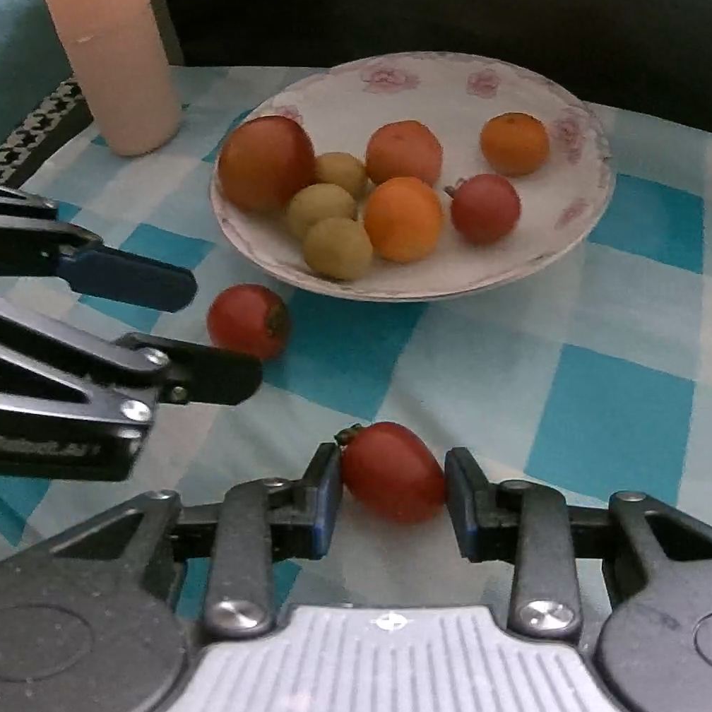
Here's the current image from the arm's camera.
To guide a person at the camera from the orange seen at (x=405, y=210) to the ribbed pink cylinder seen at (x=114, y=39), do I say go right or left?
Left.
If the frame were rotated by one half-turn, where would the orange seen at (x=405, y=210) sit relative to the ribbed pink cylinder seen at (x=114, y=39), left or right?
Left.
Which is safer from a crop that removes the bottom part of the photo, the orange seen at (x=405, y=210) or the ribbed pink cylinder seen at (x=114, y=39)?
The ribbed pink cylinder.
